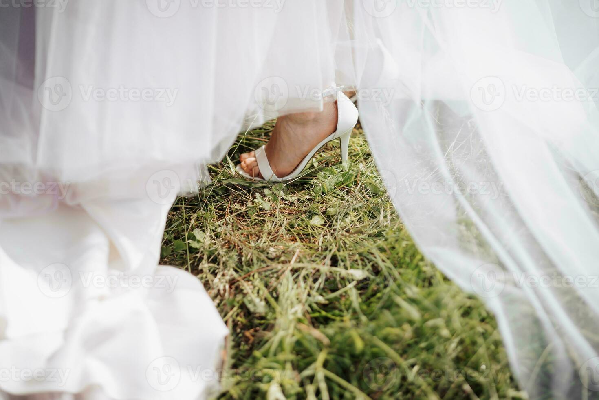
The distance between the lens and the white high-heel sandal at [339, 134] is 81.7 cm.
